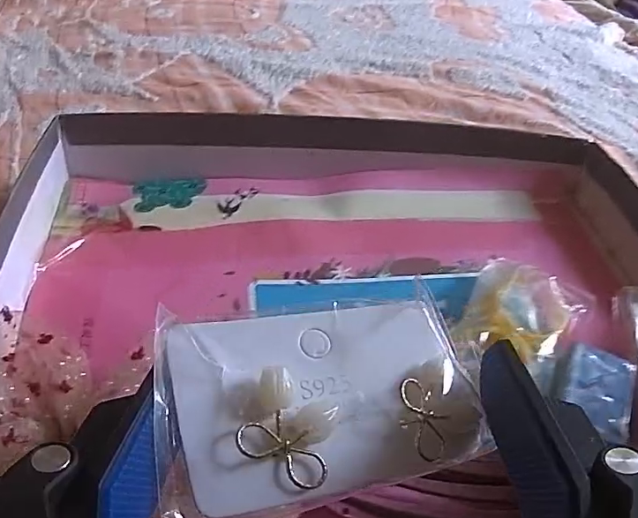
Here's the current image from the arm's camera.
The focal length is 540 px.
- the bagged white earring card at pixel (310, 409) distance from viewpoint: 10.2 cm
- range to point (337, 329): 11.4 cm
- sensor-to-point (559, 62) distance: 49.7 cm
